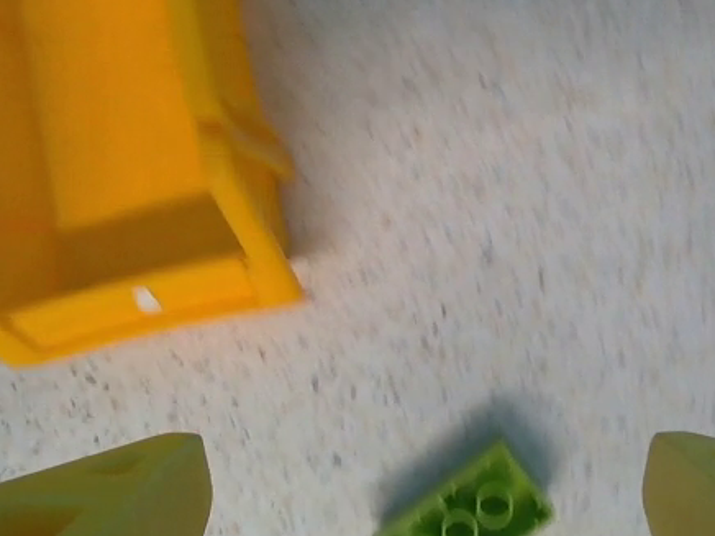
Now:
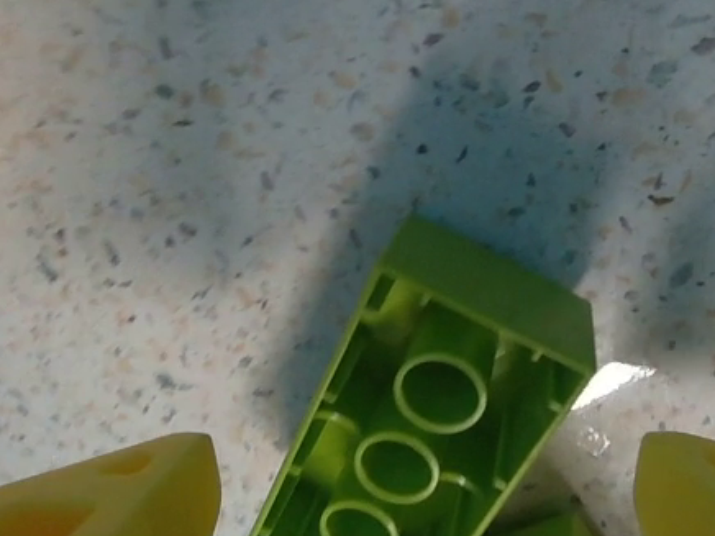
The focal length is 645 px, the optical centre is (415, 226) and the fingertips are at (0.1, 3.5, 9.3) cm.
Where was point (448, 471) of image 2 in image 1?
out of view
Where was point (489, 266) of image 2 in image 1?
[523, 464]
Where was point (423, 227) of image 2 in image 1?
[504, 440]
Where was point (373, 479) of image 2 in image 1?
out of view
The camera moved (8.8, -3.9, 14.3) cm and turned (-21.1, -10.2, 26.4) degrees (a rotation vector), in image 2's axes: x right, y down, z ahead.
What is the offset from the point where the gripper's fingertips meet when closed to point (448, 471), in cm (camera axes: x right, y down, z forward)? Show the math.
In image 1: out of view, so can't triangulate
Depth by eye ≈ 9.8 cm
Right of the camera = (x − centre x) × depth ÷ focal length = (448 − 415) × 9.8 ÷ 645 = 0.5 cm
Down from the camera = (y − centre y) × depth ÷ focal length = (471 − 226) × 9.8 ÷ 645 = 3.7 cm
From the fingertips = (right, down, depth) − fingertips = (0.5, 3.7, 9.8) − (0.1, 3.5, 9.3) = (0.4, 0.2, 0.5) cm
Is that point where the fingertips would close? yes
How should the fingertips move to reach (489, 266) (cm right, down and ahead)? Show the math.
In image 1: (523, 464)
Lens distortion: small
Corrected for the turn = (523, 464) rotated by (21.1, 10.2, -26.4) degrees = (678, 131)
Parallax in x = 678 − 489 = 189 px
Pixels from centre = 678 − 415 = 263 px
Depth = (focal length × move right − pixels from centre × move ahead) ÷ parallax = (645 × 8.8 − 263 × 14.3) ÷ 189 = (5676 − 3760.9) ÷ 189 = 1915.1 ÷ 189 = 10.1 cm
Right of the camera = (x − centre x) × depth ÷ focal length = (489 − 415) × 10.1 ÷ 645 = 1.2 cm
Down from the camera = (y − centre y) × depth ÷ focal length = (266 − 226) × 10.1 ÷ 645 = 0.6 cm
From the fingertips = (right, down, depth) − fingertips = (1.2, 0.6, 10.1) − (0.1, 3.5, 9.3) = (1.1, -2.9, 0.8) cm
Is that point where the fingertips would close? no
